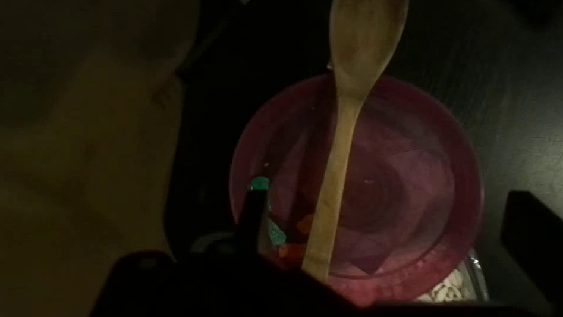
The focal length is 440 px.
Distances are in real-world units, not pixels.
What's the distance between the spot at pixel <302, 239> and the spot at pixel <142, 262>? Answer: 260 mm.
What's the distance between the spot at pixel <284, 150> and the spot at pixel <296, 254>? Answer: 89 mm.
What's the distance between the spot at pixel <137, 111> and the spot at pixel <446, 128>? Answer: 259 mm.
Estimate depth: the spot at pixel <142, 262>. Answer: 108 mm.
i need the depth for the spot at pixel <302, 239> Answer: 359 mm.
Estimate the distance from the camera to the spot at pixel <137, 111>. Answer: 390 mm.
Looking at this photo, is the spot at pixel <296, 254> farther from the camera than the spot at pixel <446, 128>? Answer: Yes.
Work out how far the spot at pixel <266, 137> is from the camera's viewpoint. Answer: 332 mm.
